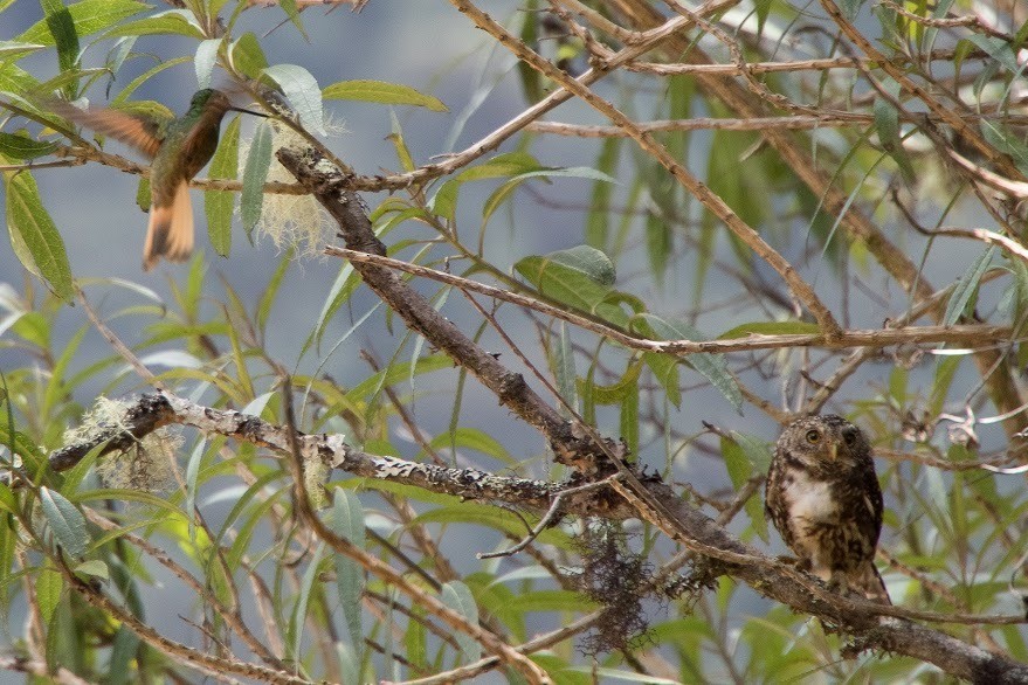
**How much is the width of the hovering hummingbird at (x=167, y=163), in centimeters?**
12.7 centimeters

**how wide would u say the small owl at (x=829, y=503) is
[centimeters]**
8.3 centimeters

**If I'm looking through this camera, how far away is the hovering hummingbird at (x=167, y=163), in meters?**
1.133 meters

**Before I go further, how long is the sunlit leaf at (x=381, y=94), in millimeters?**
70 millimeters

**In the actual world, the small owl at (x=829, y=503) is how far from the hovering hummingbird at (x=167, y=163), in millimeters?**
536 millimeters

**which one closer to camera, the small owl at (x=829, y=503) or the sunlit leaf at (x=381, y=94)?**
the sunlit leaf

